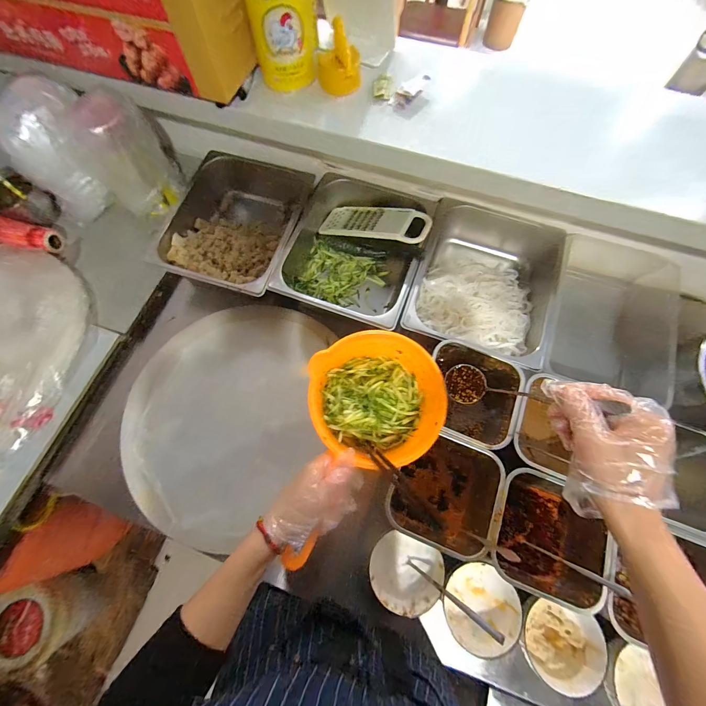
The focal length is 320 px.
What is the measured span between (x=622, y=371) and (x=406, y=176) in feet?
1.970

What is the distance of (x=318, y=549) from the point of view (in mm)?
592

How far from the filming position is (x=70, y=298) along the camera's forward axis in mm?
628

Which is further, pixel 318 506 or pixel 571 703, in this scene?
pixel 571 703

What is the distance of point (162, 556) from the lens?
1226 millimetres

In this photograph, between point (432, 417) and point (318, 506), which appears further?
point (432, 417)

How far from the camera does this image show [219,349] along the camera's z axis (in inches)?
25.50

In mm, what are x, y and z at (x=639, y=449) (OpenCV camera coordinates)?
(217, 73, 238)

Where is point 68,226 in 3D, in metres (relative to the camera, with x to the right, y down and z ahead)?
(-0.643, -0.286, 0.713)

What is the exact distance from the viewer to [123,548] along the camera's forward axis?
123.4 cm

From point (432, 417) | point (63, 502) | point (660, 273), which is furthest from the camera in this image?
point (63, 502)

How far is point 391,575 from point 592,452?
39.3 centimetres

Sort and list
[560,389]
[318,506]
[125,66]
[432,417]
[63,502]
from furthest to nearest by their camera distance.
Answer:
[63,502] > [125,66] > [432,417] > [318,506] > [560,389]

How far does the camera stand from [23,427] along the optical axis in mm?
552

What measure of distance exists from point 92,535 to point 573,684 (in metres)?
1.349

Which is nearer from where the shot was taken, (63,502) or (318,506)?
(318,506)

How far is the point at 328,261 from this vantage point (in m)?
0.737

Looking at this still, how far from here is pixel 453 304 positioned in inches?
24.41

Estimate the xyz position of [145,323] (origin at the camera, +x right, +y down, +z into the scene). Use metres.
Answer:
(-0.457, -0.064, 0.696)

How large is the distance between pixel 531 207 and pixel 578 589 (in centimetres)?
67.8

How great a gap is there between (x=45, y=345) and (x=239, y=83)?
582 mm

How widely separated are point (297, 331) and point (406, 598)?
49.8 cm

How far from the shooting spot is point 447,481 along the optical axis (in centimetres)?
56.1
